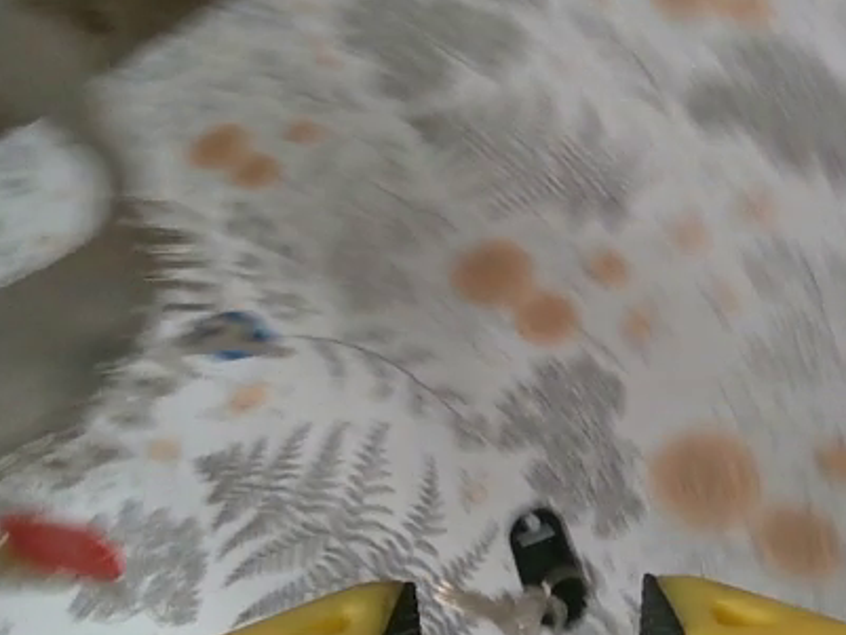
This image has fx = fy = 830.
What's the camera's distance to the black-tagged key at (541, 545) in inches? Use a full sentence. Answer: The black-tagged key at (541, 545) has a depth from the camera of 12.6 inches.
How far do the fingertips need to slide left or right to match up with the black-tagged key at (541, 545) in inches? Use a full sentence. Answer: The lateral shift required before the jaws line up with the black-tagged key at (541, 545) is 0.3 inches right.
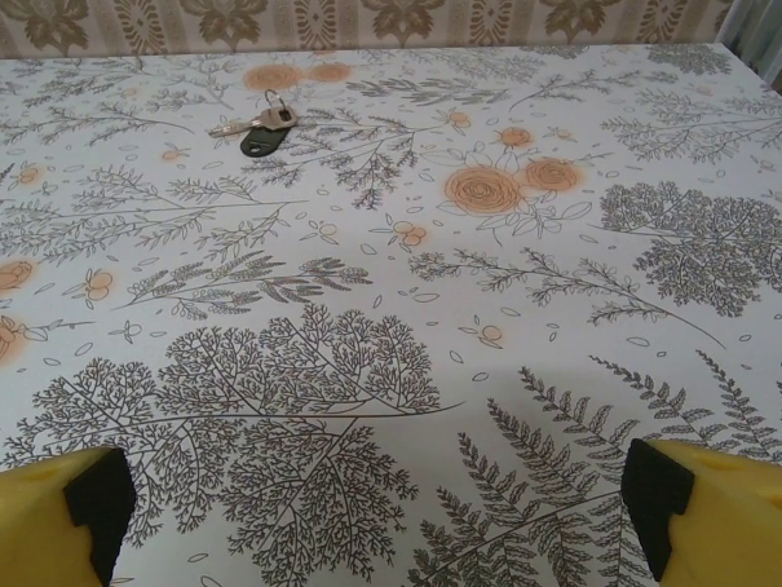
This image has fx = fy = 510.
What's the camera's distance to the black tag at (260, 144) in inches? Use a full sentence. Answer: The black tag at (260, 144) has a depth from the camera of 11.6 inches.
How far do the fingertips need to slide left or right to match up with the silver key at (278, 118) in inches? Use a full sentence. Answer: The lateral shift required before the jaws line up with the silver key at (278, 118) is 2.2 inches left.
